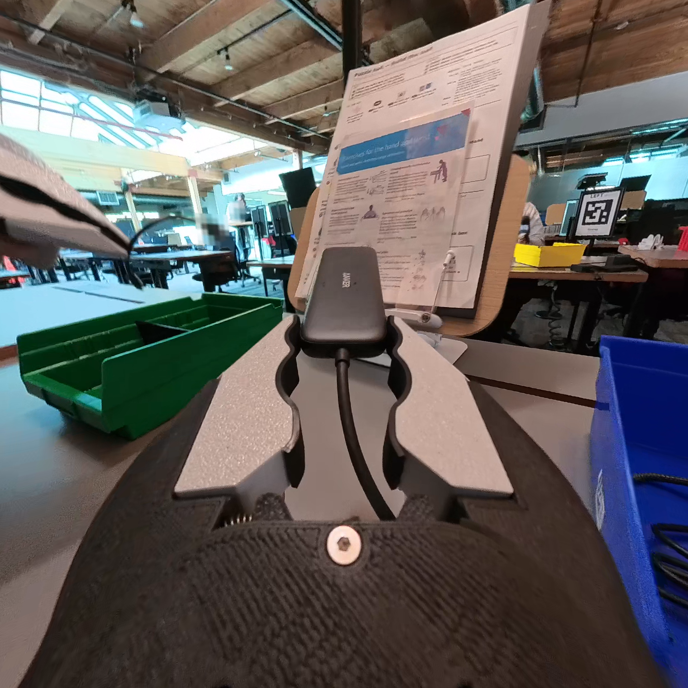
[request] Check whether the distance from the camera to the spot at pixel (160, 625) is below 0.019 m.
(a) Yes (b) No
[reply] (b)
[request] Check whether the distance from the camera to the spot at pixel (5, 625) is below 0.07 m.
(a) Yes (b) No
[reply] (b)
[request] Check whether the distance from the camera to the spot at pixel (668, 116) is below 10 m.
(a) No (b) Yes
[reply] (b)
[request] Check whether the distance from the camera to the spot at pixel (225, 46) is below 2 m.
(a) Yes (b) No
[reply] (b)
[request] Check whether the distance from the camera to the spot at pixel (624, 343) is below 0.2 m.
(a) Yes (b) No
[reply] (b)
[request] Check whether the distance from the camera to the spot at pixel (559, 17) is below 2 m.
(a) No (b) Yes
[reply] (a)
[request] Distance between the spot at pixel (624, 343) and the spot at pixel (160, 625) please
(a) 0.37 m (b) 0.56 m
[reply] (a)
